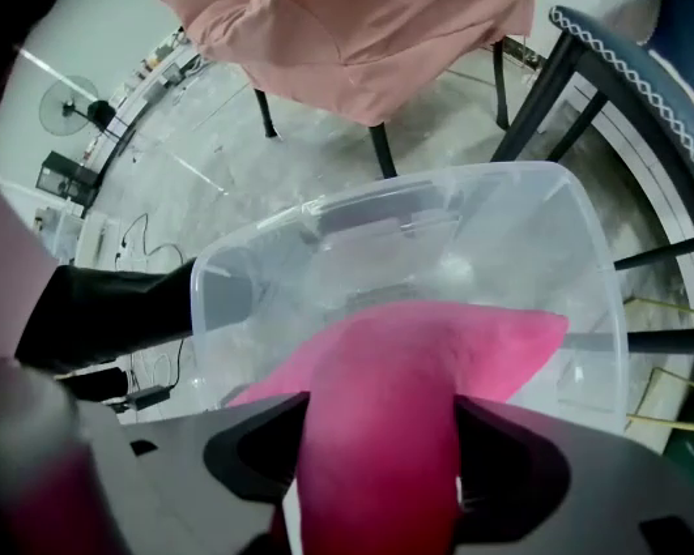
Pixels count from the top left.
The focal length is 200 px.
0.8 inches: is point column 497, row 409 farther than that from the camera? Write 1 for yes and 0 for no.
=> 1
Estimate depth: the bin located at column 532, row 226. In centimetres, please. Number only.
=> 17.8
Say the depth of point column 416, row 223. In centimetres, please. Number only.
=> 20.4
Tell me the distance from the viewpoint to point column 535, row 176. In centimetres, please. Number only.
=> 13.5
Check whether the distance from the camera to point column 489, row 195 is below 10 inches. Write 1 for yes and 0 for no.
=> 1
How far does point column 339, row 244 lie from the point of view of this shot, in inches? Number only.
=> 9.2
